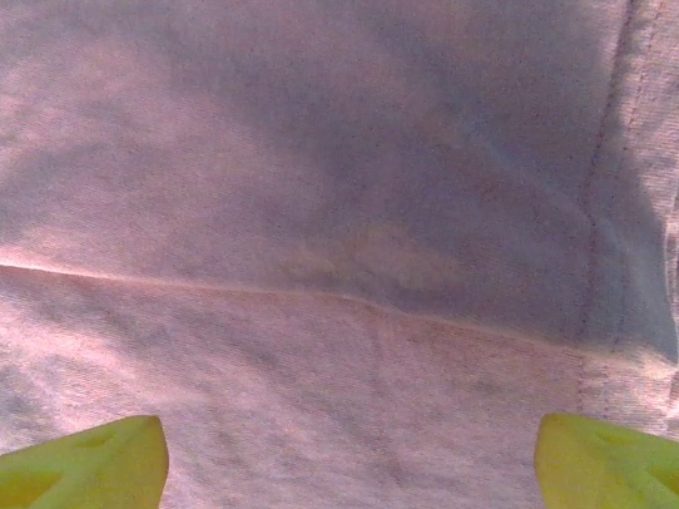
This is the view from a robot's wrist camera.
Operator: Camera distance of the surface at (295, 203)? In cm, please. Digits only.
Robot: 13.4
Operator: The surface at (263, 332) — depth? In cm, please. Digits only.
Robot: 13.9
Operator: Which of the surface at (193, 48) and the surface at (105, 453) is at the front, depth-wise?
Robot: surface at (105, 453)
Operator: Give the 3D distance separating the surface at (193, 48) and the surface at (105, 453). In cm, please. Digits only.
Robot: 10.6
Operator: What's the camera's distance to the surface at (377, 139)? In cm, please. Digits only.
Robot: 12.8
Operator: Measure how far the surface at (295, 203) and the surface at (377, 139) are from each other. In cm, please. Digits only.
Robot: 2.8
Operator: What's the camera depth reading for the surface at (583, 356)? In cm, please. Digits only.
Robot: 12.5
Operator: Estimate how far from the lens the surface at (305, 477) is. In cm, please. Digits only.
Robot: 14.2
